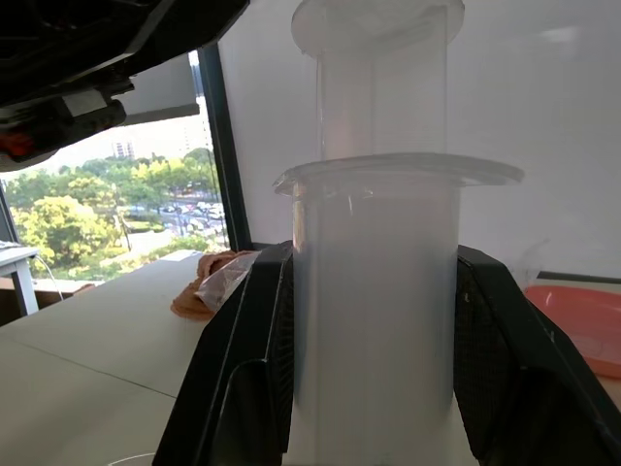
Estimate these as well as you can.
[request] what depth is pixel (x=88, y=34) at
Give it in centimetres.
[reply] From the look of it, pixel (x=88, y=34) is 8.9cm from the camera.
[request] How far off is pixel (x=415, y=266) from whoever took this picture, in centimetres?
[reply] Relative to the camera, pixel (x=415, y=266) sits at a depth of 7.5cm.
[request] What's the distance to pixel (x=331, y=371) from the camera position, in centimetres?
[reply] The depth of pixel (x=331, y=371) is 7.9cm.
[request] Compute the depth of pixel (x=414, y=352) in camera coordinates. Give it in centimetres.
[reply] From the viewpoint of this photo, pixel (x=414, y=352) is 7.6cm away.
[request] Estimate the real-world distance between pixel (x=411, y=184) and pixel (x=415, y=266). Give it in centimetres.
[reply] A straight line from pixel (x=411, y=184) to pixel (x=415, y=266) would be 1.6cm long.
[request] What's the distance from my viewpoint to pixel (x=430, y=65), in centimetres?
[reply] Relative to the camera, pixel (x=430, y=65) sits at a depth of 8.2cm.
